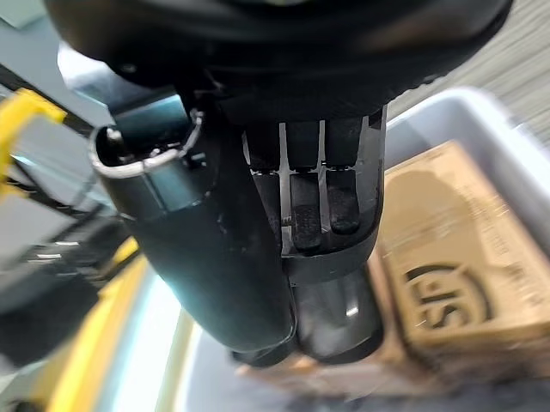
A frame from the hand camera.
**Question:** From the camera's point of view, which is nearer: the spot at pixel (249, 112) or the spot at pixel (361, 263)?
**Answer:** The spot at pixel (249, 112)

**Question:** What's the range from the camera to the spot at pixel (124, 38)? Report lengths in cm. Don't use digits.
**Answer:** Four centimetres

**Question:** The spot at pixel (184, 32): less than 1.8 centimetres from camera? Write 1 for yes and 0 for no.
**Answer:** 0

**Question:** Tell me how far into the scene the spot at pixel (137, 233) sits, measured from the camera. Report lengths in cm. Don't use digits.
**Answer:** Six centimetres

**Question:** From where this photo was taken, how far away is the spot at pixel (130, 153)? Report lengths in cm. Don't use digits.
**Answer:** Five centimetres

